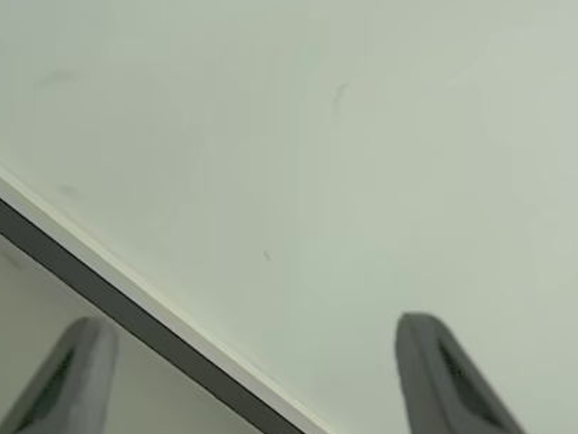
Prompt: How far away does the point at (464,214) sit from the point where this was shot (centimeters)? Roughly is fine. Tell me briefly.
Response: Relative to the camera, the point at (464,214) sits at a depth of 69 cm.

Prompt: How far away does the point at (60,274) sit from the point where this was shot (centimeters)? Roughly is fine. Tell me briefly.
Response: Relative to the camera, the point at (60,274) sits at a depth of 76 cm.

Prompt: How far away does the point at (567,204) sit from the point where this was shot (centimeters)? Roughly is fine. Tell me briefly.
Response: Relative to the camera, the point at (567,204) sits at a depth of 68 cm.

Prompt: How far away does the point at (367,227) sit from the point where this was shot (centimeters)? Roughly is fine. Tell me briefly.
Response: Relative to the camera, the point at (367,227) sits at a depth of 71 cm.

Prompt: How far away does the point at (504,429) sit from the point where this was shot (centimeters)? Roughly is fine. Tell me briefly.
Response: Relative to the camera, the point at (504,429) sits at a depth of 8 cm.

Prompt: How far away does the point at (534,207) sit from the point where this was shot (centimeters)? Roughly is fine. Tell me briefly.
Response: Relative to the camera, the point at (534,207) sits at a depth of 69 cm.

